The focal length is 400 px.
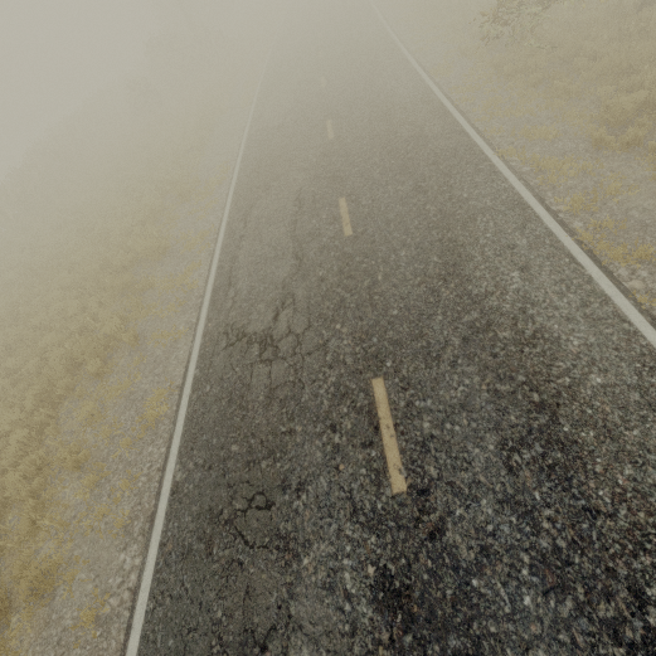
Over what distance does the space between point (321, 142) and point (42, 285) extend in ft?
34.9

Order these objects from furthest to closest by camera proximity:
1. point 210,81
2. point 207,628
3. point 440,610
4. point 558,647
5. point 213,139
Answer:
point 210,81 → point 213,139 → point 207,628 → point 440,610 → point 558,647

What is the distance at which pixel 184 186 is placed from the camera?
14130mm

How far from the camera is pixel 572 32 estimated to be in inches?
535

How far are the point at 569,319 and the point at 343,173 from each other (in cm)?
742

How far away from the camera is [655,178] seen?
25.4 ft

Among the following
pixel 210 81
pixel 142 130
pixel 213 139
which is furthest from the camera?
pixel 210 81

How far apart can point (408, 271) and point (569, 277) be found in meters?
2.57

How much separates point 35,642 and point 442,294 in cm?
805

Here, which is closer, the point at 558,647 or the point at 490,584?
the point at 558,647

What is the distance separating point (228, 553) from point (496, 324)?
16.6 feet

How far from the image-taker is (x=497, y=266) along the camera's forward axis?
7209 mm

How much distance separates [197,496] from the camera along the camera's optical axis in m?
5.96

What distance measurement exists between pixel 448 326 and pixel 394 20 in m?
22.8

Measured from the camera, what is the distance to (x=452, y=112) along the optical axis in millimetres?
11964

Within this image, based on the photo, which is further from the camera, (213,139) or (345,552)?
(213,139)

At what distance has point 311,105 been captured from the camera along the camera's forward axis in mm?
16315

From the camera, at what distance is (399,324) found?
693 centimetres

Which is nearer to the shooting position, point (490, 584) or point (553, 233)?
point (490, 584)

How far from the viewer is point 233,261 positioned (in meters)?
10.2

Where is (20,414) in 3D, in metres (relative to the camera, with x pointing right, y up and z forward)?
(-6.79, -1.92, 8.47)

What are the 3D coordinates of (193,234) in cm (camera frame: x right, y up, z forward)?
(-430, 296, 1252)
